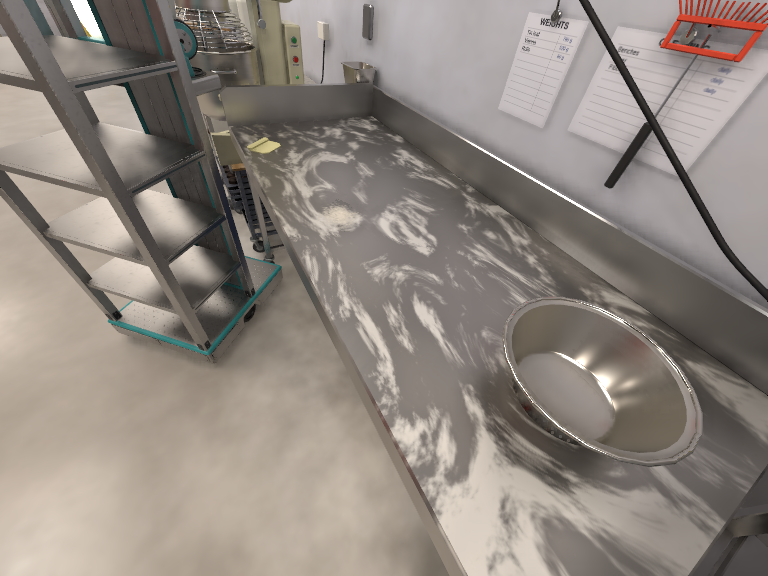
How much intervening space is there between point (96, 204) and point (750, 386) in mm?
2092

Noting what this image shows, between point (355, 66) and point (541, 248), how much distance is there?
142.6cm

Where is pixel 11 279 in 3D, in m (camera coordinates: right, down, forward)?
(-2.137, -0.049, 1.734)

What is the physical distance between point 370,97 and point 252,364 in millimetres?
1499

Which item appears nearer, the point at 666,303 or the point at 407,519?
the point at 666,303

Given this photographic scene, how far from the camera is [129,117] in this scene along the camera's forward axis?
355.7cm

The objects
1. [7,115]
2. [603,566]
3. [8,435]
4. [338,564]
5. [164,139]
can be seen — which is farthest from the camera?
[7,115]

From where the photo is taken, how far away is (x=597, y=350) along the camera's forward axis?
0.60 metres

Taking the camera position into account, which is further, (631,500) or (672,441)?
(631,500)

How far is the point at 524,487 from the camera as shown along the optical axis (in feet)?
1.52

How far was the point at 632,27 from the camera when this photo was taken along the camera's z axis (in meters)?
0.67

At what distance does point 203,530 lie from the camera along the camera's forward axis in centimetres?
105.0

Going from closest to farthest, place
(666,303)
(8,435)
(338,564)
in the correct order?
1. (666,303)
2. (338,564)
3. (8,435)

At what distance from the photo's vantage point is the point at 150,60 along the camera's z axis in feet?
2.83

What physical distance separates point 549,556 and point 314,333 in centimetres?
140.2

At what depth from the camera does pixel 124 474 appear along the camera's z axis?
1141 millimetres

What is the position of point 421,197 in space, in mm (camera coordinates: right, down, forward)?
(133, -320, 1069)

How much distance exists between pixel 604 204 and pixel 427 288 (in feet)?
1.78

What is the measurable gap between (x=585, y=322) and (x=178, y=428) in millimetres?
1521

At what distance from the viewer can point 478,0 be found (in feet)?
3.16

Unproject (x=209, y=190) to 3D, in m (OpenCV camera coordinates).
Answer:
(-0.709, -0.396, 1.228)

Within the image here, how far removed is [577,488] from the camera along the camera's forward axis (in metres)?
0.47

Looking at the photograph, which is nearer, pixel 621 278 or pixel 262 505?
pixel 621 278
